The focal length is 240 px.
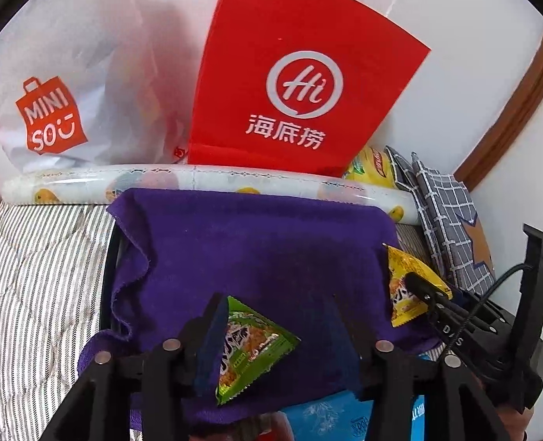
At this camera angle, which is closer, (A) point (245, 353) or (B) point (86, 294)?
(A) point (245, 353)

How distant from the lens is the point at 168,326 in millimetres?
175

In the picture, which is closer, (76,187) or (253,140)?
(76,187)

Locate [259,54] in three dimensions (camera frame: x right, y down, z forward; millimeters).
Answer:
(-13, -169, 200)

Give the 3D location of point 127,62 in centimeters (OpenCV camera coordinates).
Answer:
(-13.9, -15.6, 16.3)

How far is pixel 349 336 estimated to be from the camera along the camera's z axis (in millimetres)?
76

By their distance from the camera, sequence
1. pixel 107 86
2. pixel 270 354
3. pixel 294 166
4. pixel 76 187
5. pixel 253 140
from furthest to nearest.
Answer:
pixel 294 166
pixel 253 140
pixel 76 187
pixel 107 86
pixel 270 354

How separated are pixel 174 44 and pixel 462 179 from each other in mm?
744

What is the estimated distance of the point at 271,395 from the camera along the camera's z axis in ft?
0.515

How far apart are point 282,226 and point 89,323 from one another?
235 mm

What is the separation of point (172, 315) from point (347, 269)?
0.201 metres

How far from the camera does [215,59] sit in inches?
7.79

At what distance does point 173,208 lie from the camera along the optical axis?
0.783 feet

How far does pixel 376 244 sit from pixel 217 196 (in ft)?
0.715

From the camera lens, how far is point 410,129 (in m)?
0.426

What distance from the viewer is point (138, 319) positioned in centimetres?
16.6

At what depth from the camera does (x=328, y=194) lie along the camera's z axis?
301mm
